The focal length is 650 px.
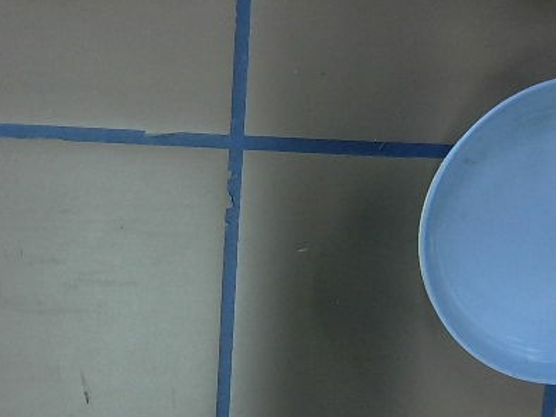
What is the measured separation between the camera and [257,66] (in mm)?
455

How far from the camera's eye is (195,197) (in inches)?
18.24

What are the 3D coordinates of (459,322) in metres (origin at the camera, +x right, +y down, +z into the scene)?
(0.127, 0.080, 0.457)

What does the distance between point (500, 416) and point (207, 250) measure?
251mm

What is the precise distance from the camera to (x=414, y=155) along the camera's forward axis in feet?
1.521

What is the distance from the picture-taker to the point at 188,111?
1.501 ft

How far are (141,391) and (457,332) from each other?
0.233 m

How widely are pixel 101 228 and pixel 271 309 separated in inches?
5.39

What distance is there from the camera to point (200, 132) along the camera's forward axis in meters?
0.459

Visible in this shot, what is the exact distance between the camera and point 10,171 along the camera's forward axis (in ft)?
1.507

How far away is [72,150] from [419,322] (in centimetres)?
27.9

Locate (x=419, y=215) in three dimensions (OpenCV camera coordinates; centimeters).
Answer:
(10.0, 0.5, 46.8)

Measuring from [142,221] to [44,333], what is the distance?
11.4cm

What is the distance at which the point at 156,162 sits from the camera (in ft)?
1.511

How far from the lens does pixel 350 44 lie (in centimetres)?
45.5

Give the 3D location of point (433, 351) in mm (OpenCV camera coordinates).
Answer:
(114, 105, 478)

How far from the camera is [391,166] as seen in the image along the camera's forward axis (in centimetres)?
46.4

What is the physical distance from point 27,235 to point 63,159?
62 mm
